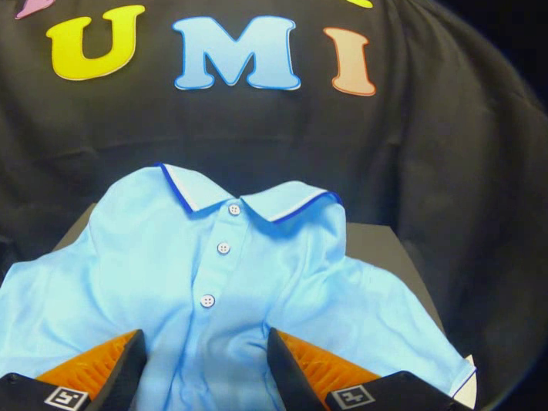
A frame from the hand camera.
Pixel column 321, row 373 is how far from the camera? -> Approx. 8.7 cm
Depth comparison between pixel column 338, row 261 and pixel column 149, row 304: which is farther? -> Pixel column 338, row 261
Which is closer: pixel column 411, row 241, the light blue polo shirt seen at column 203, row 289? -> The light blue polo shirt seen at column 203, row 289
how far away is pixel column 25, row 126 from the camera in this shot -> Approx. 47.3 cm
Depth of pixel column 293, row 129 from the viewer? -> Approx. 76.6 cm
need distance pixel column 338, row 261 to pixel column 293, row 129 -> Approx. 64.7 cm
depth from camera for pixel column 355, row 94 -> Approx. 73.9 cm
